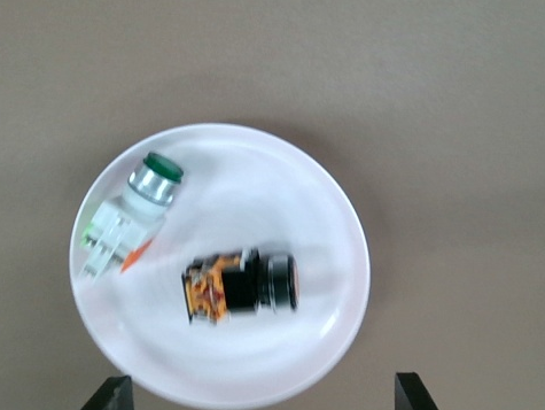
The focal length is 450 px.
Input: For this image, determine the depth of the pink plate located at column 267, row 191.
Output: 27.4 centimetres
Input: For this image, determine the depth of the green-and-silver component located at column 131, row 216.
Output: 25.5 centimetres
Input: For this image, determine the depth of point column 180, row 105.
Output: 27.1 centimetres
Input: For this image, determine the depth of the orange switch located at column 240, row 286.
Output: 26.3 centimetres
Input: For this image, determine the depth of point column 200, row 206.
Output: 28.0 centimetres
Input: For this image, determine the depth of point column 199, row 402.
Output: 29.5 centimetres
